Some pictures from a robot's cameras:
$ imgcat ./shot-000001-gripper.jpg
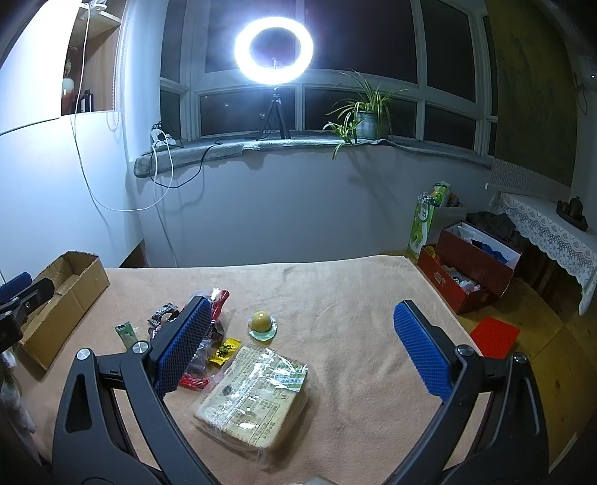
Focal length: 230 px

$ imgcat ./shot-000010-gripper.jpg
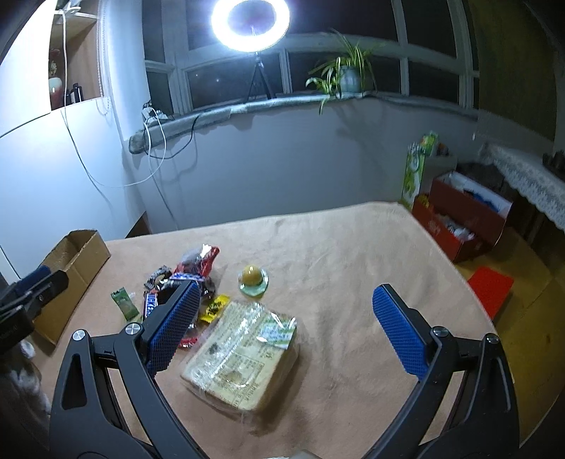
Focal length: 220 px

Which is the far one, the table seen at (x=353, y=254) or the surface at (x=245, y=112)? The surface at (x=245, y=112).
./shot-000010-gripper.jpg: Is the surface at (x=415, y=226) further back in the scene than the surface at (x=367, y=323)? Yes.
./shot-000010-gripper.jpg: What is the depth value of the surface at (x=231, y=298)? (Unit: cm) 26.1 cm.
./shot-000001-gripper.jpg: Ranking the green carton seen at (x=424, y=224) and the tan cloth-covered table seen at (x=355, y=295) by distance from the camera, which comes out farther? The green carton.
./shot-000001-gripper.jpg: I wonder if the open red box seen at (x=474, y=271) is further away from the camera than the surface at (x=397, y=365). Yes.
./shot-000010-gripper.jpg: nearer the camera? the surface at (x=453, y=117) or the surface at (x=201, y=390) The surface at (x=201, y=390).
